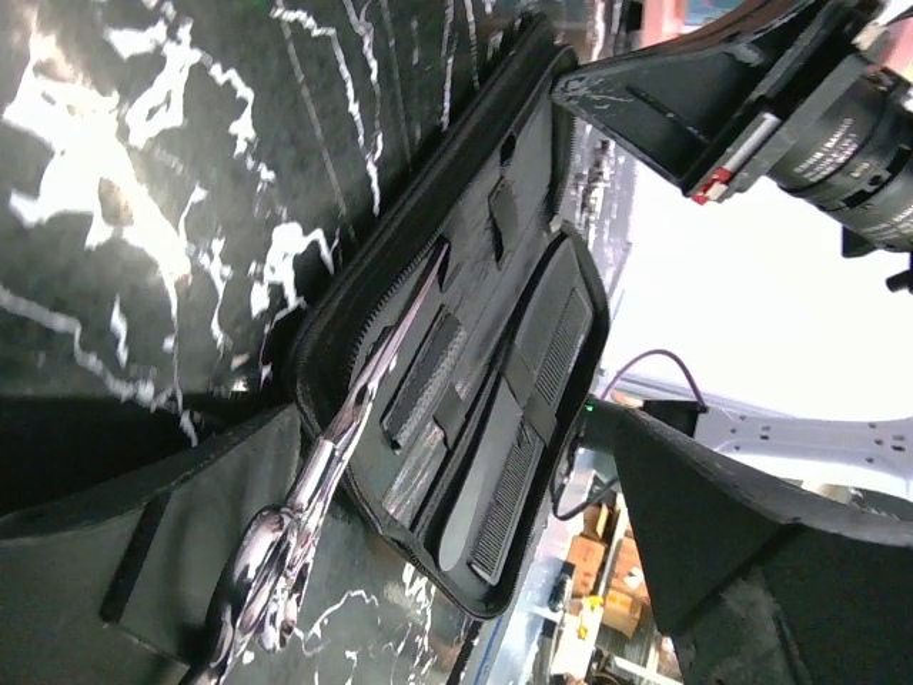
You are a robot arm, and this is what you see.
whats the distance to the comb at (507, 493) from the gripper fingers 16.7 cm
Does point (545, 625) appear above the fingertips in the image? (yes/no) no
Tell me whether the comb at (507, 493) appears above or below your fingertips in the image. below
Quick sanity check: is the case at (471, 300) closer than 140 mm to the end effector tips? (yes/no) yes
